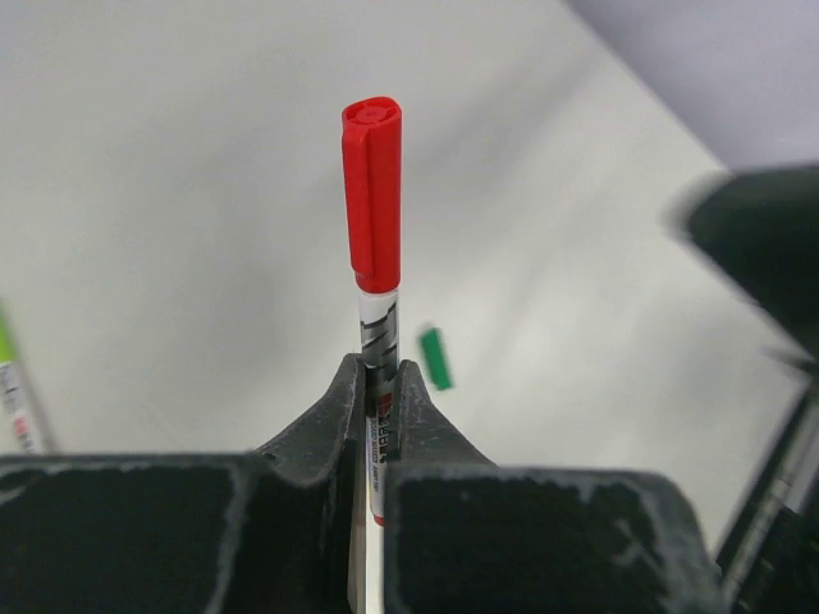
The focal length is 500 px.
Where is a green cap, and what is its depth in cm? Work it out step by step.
Location: (437, 358)
Endpoints: (427, 328), (442, 388)
Apparent size = sqrt((442 - 427)^2 + (388 - 328)^2) = 62 px
Physical size: about 4.2 cm
Depth = focal length * physical size / apparent size = 500 * 4.2 / 62 = 33.9 cm
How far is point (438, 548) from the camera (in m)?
0.03
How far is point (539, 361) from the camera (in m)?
0.36
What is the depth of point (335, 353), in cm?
32.2
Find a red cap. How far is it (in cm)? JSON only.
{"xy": [373, 192], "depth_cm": 10.1}
